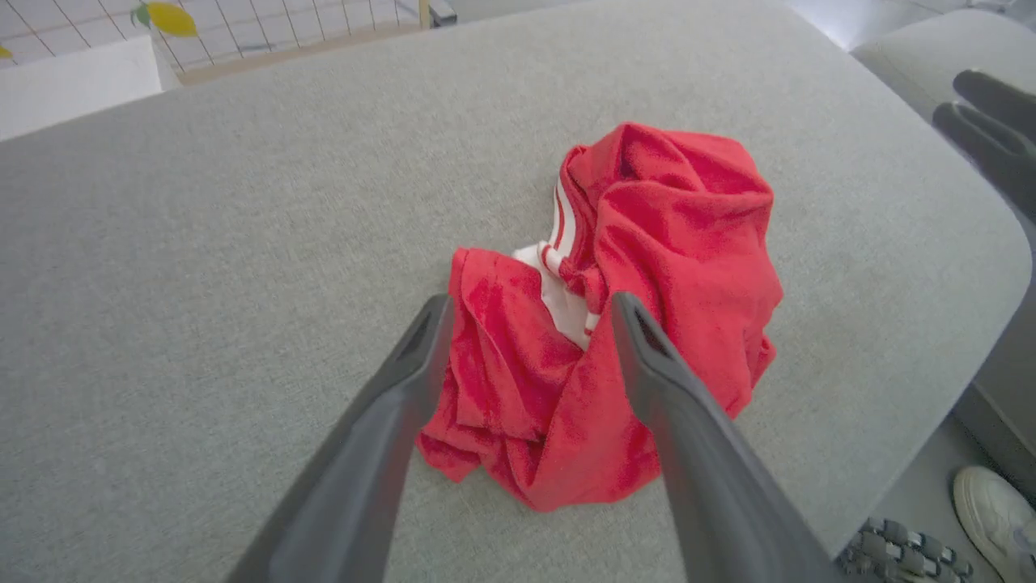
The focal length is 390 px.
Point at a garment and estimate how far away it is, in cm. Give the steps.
Location: (672, 235)
Endpoints: (574, 504), (649, 126)
Size in the image = sqrt((649 - 574)^2 + (504 - 126)^2) = 385 px
True size ≈ 19.2 cm
Distance = focal length * true size / size in the image = 390 * 19.2 / 385 = 19.4 cm
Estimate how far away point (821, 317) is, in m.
0.266
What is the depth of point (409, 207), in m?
0.243
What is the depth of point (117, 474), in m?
0.160
